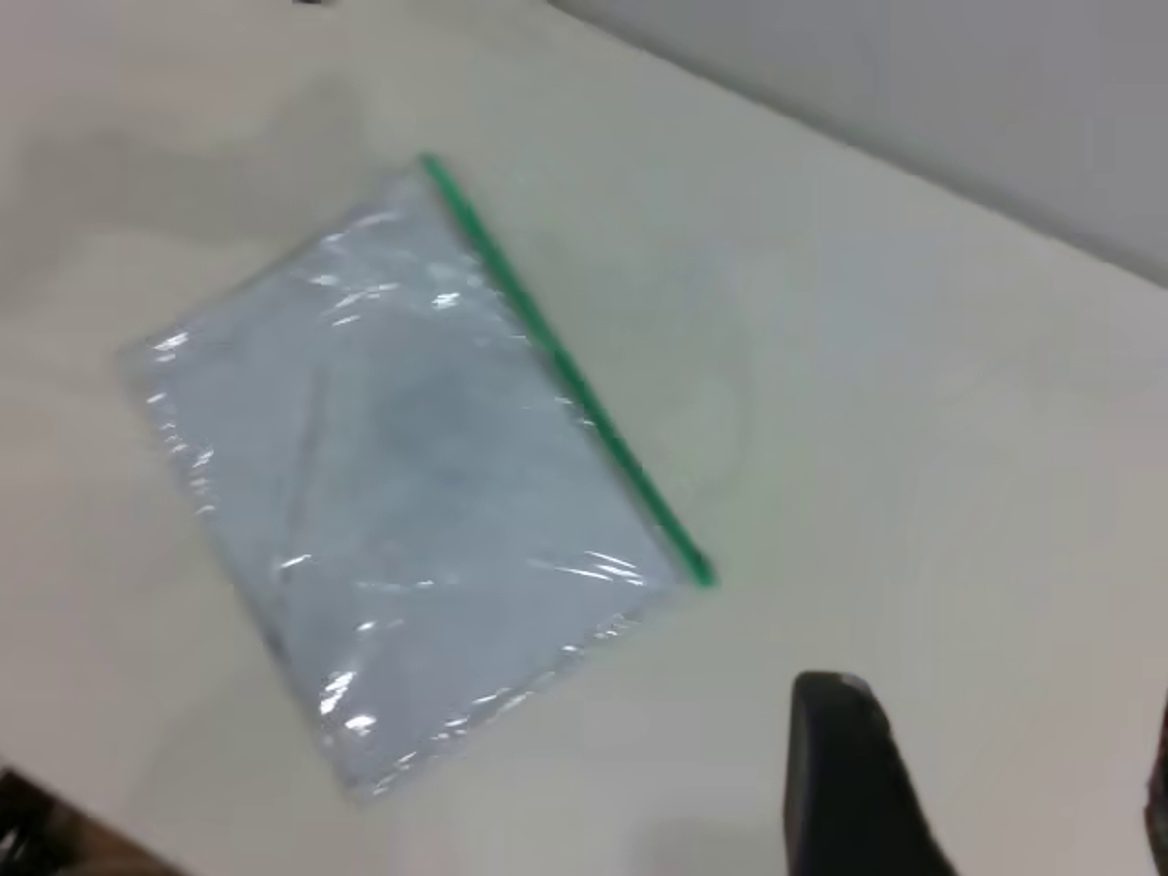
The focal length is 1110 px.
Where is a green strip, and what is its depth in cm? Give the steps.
Position in the image: (460, 205)
Opposite edges: (425, 155), (711, 585)
Size in pixels = sqrt((711 - 425)**2 + (585 - 155)**2) = 516 px
True size ~ 32.2 cm
Depth = focal length * true size / size in pixels = 1110 * 32.2 / 516 = 69.3 cm
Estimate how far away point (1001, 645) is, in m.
0.620
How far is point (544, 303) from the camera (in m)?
0.683
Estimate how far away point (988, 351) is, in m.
0.672
